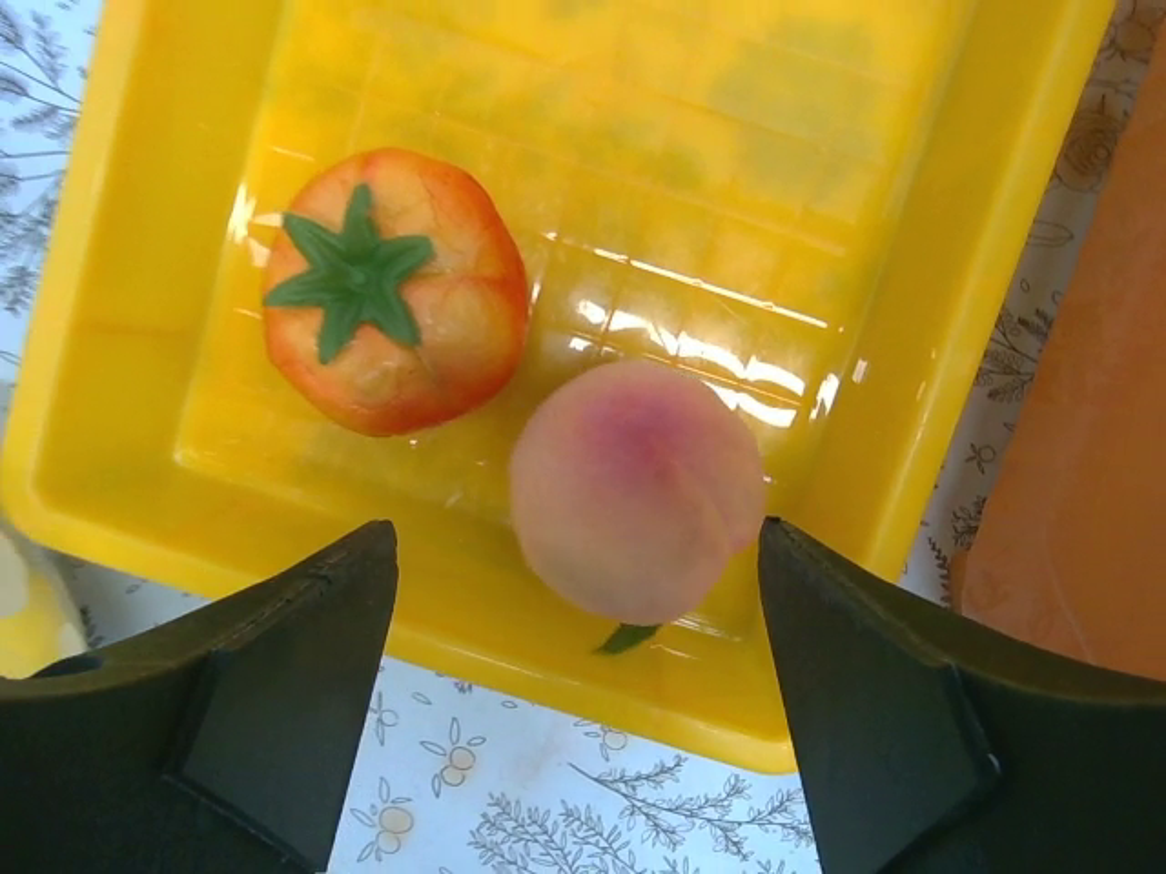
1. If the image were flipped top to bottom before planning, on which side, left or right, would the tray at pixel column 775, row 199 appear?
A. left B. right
B.
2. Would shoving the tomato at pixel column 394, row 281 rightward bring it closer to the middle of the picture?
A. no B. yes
B.
